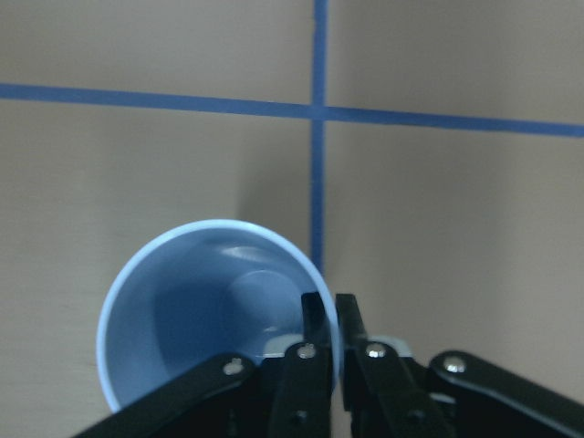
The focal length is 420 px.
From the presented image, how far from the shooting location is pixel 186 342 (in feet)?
0.633

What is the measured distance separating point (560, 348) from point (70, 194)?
0.364 m

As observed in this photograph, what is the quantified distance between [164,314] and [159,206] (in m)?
0.118

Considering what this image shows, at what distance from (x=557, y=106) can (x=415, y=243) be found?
157 mm

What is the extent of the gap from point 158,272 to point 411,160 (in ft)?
0.667

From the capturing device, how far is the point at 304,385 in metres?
0.094

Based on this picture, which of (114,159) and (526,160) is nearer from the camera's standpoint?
(114,159)

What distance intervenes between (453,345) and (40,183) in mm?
301

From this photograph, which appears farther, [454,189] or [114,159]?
[454,189]

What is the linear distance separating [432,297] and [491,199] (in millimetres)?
86

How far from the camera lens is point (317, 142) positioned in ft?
0.965

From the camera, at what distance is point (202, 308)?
0.207 m

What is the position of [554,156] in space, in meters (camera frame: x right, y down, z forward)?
(0.197, -0.049, 0.320)

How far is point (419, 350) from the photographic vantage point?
298mm

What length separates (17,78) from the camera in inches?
10.75

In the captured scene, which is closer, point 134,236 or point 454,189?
point 134,236

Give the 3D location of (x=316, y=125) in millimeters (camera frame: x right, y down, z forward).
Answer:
(15, -66, 294)

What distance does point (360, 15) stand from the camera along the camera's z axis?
301mm

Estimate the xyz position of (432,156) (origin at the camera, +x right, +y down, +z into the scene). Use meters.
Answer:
(0.100, -0.046, 0.305)

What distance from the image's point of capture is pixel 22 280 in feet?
0.889

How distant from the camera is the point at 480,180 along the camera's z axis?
0.310 meters
